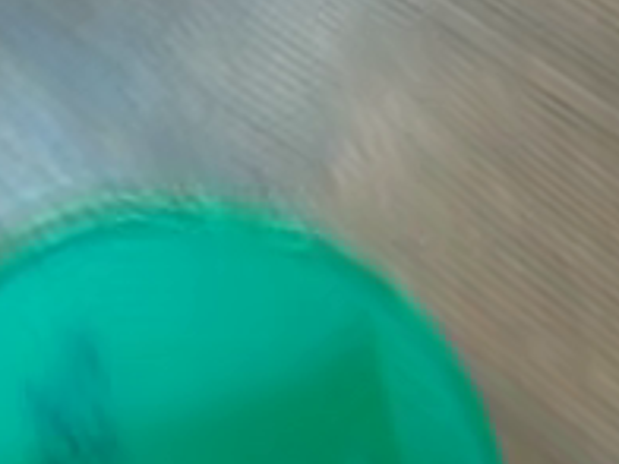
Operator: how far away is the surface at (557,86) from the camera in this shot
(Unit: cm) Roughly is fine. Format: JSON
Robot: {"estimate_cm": 19}
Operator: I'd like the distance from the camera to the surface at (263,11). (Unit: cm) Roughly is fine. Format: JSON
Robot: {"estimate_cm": 19}
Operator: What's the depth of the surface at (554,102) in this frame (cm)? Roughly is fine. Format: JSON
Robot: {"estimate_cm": 19}
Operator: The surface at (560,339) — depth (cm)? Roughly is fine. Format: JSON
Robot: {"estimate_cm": 18}
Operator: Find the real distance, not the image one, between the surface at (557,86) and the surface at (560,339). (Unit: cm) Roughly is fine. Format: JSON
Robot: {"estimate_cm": 5}
